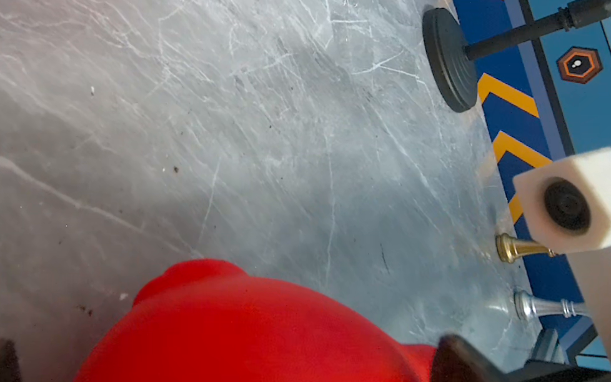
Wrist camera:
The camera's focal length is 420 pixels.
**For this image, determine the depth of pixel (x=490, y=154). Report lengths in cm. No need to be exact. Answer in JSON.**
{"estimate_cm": 60}

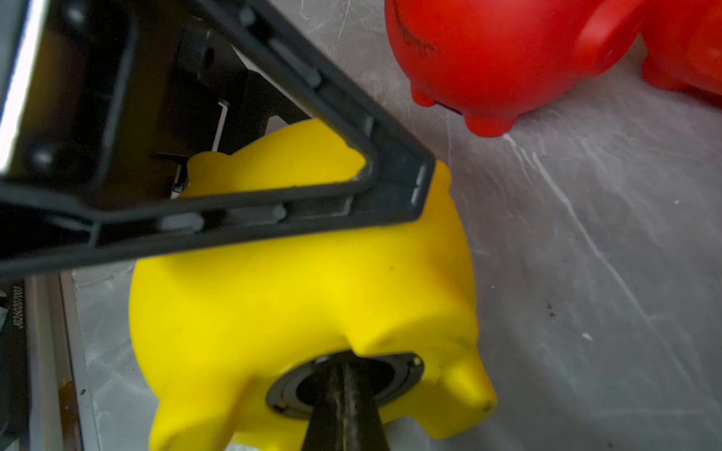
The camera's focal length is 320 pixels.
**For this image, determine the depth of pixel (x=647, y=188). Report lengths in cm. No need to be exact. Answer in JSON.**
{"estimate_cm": 15}

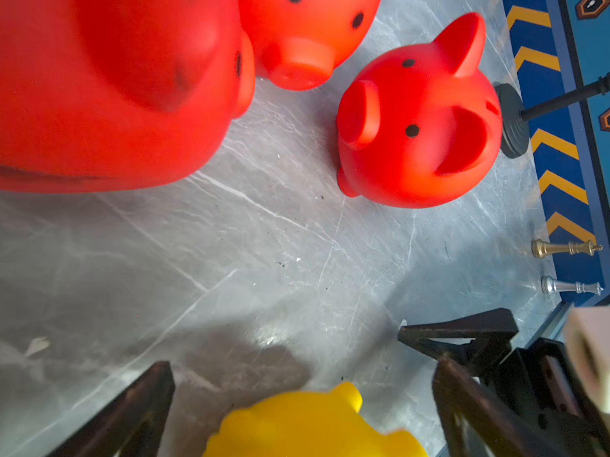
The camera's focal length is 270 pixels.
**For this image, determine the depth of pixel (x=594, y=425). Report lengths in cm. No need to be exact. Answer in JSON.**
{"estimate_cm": 15}

